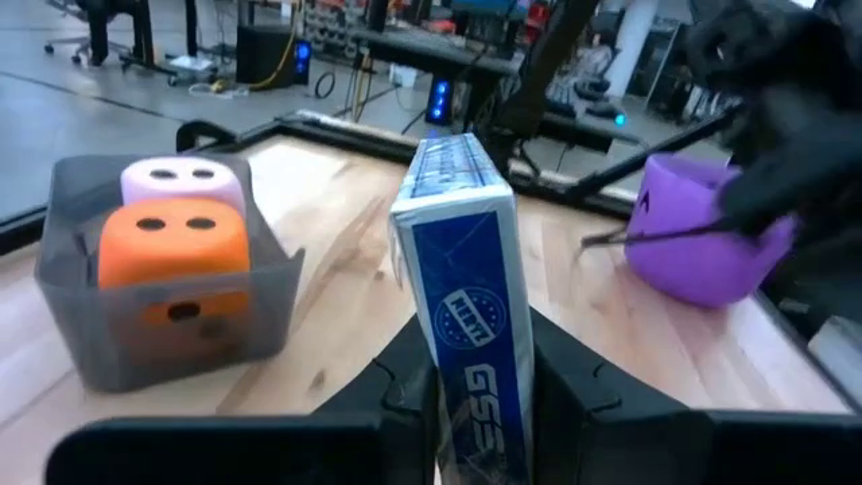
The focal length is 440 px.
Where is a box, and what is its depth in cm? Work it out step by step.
Pixel: (453, 208)
Edges: (419, 318), (526, 304)
Size in pixels = sqrt((526 - 419)**2 + (318 - 304)**2) = 108 px
Actual size ~ 1.8 cm
Distance from the camera = focal length * actual size / size in pixels = 440 * 1.8 / 108 = 7.3 cm
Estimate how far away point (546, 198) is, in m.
0.71
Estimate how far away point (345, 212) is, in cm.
53.7
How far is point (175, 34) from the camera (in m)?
4.34
